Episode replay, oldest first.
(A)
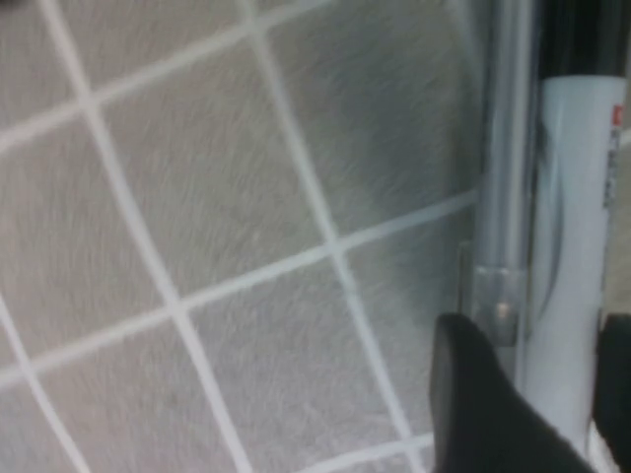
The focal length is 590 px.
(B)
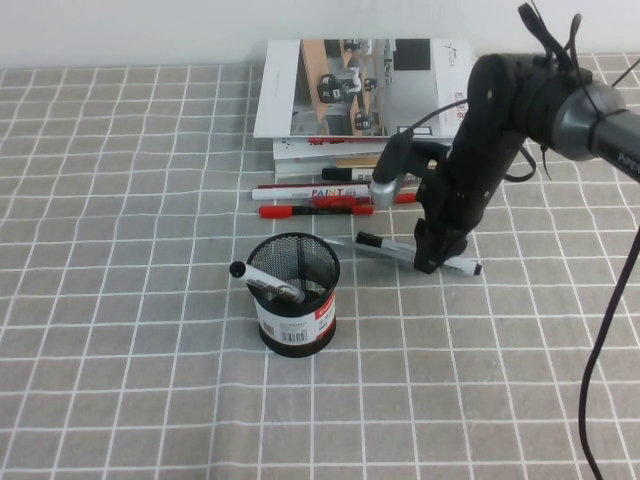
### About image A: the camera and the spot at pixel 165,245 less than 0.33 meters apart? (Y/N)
Y

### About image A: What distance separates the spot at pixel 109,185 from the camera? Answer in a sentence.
The spot at pixel 109,185 lies at roughly 0.13 meters from the camera.

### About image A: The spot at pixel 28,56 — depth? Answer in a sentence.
Measured from the camera, the spot at pixel 28,56 is 0.13 meters away.

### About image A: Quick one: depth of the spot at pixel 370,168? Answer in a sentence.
The camera is separated from the spot at pixel 370,168 by 0.13 meters.

